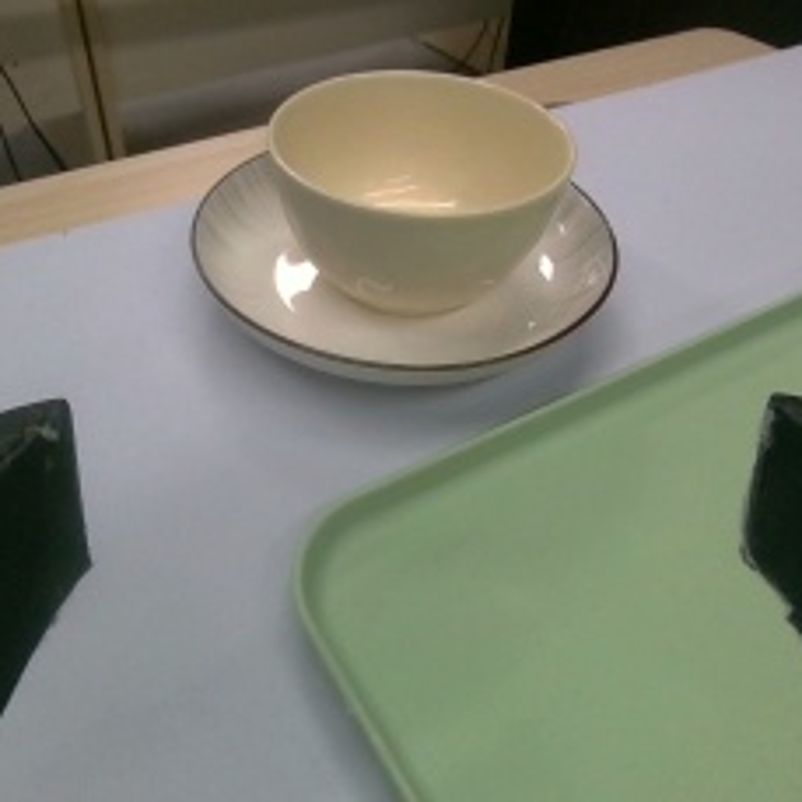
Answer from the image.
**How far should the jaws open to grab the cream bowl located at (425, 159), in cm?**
10.1 centimeters.

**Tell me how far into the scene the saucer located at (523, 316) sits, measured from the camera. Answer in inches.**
12.7 inches.

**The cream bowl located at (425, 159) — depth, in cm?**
35.4 centimeters.

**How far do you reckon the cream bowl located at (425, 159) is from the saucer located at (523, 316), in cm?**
9.0 centimeters.

